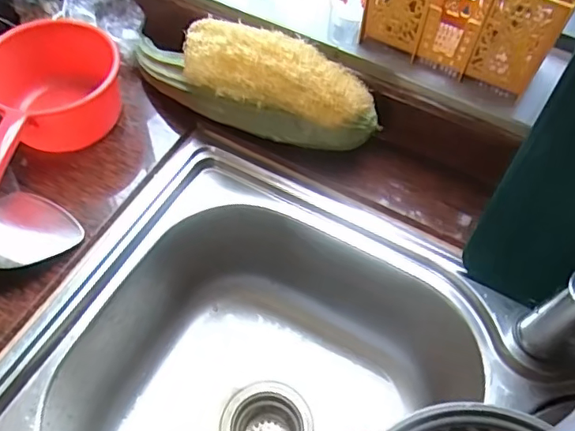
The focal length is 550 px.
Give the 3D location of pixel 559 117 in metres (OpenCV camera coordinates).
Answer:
(0.211, -0.076, 0.427)

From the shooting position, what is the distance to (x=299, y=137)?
58.2cm

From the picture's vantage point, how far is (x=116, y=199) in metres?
0.576

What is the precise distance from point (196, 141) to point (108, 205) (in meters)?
0.127

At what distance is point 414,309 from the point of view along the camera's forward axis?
1.975 ft

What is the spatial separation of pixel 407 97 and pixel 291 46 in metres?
0.132

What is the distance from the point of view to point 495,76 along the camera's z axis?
543mm

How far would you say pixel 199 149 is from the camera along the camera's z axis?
63.1 cm

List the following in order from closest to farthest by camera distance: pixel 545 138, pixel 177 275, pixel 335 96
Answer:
pixel 545 138 → pixel 335 96 → pixel 177 275

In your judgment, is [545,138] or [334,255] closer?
[545,138]

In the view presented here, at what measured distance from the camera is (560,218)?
0.466 metres

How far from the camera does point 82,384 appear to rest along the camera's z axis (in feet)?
1.842

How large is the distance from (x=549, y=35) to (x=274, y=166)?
0.996 feet

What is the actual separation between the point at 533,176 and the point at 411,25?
19.6 centimetres

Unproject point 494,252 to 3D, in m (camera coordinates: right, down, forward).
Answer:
(0.194, 0.034, 0.515)

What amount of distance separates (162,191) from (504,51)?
1.224 feet

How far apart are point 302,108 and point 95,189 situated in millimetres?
233

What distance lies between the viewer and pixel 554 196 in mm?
460

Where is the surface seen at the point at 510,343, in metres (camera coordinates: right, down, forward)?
(0.212, 0.122, 0.522)

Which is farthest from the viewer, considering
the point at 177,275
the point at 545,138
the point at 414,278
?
the point at 177,275

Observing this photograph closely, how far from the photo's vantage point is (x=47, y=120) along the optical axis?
1.837 ft

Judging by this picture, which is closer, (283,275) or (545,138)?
(545,138)

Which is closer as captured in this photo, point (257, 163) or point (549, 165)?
point (549, 165)
